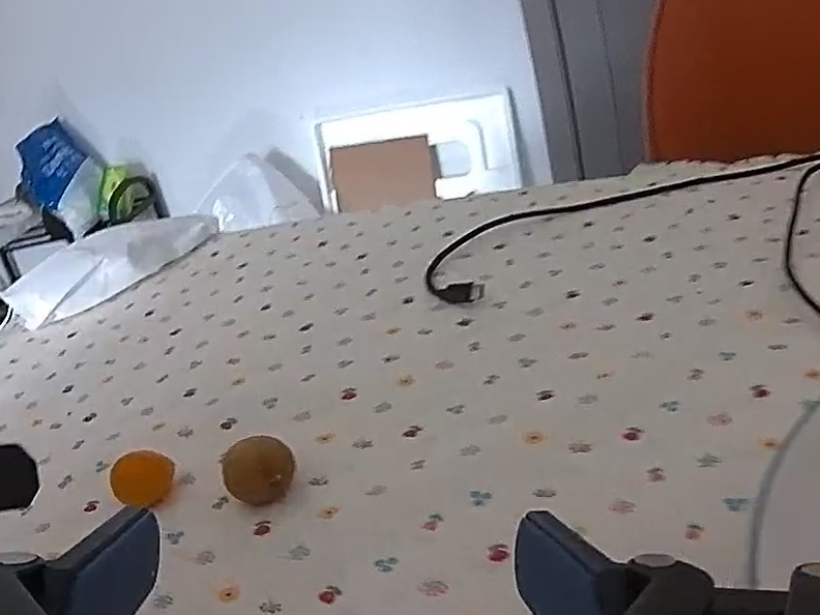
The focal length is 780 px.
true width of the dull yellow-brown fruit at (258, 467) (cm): 3
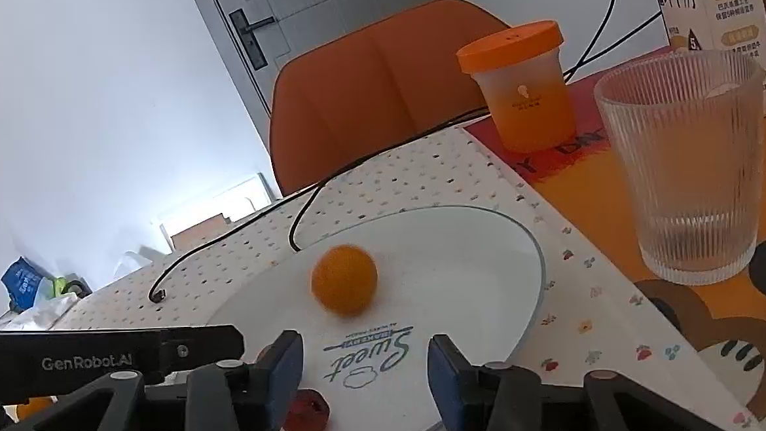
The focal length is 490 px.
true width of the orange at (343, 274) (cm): 4
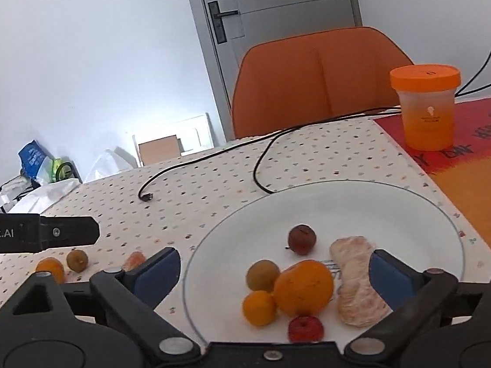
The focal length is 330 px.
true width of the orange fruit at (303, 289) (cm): 4
